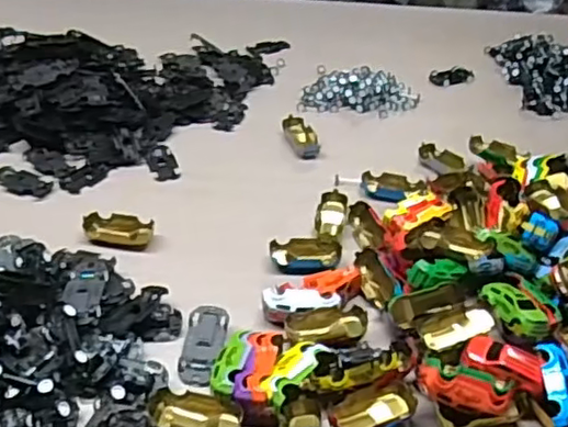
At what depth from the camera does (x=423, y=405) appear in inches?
19.61

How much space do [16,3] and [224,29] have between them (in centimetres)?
33.8

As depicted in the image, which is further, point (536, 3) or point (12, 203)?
point (536, 3)

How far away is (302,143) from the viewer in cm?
75.9

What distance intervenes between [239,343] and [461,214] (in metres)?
0.27

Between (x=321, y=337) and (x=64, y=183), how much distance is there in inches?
12.66

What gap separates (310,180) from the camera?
726mm

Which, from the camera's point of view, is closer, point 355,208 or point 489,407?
point 489,407

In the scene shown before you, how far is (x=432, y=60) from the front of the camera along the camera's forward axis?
37.44 inches

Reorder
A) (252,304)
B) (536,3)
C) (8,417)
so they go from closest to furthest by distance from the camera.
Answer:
(8,417) < (252,304) < (536,3)

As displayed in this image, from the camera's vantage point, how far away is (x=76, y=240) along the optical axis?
0.61 metres

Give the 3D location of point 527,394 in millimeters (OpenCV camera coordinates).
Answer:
(177, 131, 494)

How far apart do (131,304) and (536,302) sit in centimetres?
32.6

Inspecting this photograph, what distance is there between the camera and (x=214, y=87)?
0.84m

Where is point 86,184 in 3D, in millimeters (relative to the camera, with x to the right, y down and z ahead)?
(-201, -29, 694)

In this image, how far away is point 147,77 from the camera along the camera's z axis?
0.87 metres

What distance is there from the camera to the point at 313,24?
1.03m

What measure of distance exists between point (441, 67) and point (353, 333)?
0.53 metres

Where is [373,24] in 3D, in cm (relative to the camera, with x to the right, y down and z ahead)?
(13.5, -28.5, 102.6)

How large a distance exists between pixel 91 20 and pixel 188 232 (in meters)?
0.55

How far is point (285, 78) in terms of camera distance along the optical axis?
2.938ft

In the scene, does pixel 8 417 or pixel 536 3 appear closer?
pixel 8 417

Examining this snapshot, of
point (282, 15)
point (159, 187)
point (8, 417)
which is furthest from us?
point (282, 15)
